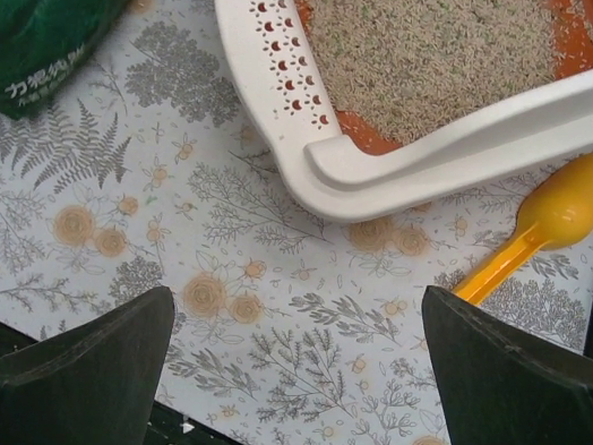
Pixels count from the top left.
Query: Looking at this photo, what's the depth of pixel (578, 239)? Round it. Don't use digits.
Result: Forty centimetres.
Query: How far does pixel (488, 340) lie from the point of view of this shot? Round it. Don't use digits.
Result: Ten centimetres.
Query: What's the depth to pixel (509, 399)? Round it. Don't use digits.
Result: Eight centimetres.
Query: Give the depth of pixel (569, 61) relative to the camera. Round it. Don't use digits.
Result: Forty-four centimetres.
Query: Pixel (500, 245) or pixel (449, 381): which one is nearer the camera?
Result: Pixel (449, 381).
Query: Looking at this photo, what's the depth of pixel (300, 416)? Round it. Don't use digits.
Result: Forty-one centimetres.
